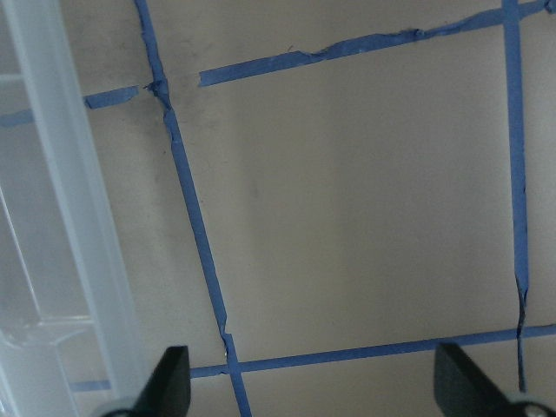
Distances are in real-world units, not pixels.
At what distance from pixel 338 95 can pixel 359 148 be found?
0.131ft

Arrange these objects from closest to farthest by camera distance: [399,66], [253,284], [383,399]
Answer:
[399,66] < [253,284] < [383,399]

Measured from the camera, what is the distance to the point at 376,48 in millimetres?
270

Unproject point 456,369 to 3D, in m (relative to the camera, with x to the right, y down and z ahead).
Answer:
(0.055, 0.052, 0.127)

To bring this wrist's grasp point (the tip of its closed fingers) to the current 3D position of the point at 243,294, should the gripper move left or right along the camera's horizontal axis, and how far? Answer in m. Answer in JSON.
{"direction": "left", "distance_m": 0.043}

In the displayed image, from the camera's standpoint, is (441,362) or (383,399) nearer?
(441,362)

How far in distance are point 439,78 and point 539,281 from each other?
17.6cm

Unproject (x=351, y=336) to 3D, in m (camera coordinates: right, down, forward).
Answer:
(0.057, 0.109, 0.335)

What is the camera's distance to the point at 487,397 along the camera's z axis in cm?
11.0

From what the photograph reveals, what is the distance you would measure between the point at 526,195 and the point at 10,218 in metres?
0.40

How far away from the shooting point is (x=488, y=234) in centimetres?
30.1

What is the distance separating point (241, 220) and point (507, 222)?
200 mm

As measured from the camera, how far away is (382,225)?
306mm

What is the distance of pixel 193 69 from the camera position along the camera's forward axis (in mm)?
284

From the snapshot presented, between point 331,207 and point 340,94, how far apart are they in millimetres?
83

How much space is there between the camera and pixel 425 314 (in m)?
0.32

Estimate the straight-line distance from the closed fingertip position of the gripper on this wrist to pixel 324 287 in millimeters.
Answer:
166

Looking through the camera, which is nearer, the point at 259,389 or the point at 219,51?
the point at 219,51

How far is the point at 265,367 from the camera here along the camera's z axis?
0.35 m

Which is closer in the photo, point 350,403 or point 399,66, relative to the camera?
point 399,66

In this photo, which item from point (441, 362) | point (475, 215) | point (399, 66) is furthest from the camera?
point (475, 215)

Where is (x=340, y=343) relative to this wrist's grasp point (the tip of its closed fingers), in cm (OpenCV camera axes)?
(3.7, 5.6, 17.8)

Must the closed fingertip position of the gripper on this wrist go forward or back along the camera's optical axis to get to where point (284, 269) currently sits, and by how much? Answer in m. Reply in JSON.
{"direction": "forward", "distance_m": 0.162}

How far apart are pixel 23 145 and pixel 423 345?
0.36 metres

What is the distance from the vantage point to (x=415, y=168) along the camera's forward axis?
29.2 cm

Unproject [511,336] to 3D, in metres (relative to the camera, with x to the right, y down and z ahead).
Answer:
(0.185, 0.106, 0.324)

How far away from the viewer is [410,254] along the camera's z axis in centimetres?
31.1
